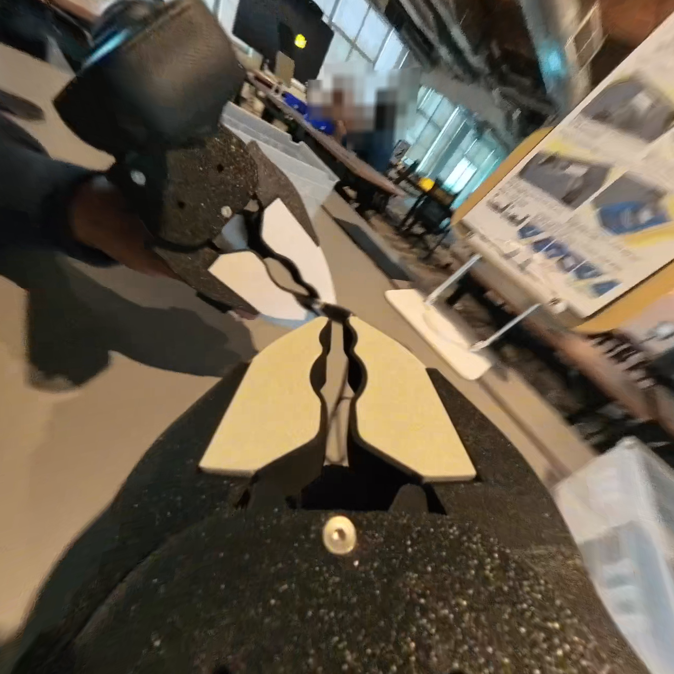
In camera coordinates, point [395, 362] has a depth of 0.098 meters.
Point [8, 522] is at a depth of 0.132 meters.
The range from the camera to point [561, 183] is 0.480 meters.
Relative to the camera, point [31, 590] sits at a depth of 0.123 meters.
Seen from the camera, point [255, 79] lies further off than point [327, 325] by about 3.335 meters.
